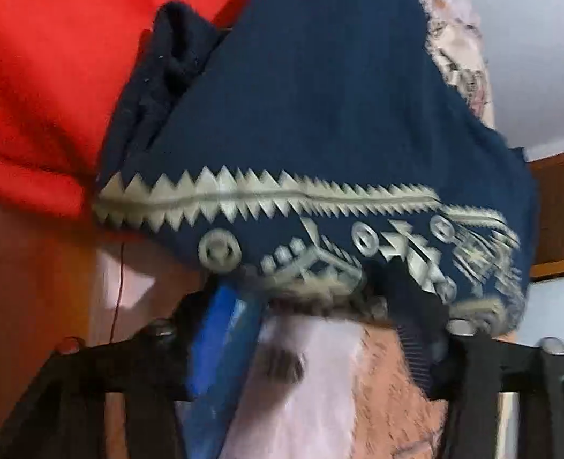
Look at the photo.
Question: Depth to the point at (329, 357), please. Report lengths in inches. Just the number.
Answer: 5.8

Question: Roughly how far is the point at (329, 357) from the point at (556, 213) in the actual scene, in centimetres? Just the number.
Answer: 210.9

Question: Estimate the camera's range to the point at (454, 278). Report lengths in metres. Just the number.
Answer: 0.142

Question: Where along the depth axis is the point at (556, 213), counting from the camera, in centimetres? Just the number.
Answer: 148.0

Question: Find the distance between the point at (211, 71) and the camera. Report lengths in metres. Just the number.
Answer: 0.083

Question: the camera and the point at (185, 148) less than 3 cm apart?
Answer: no

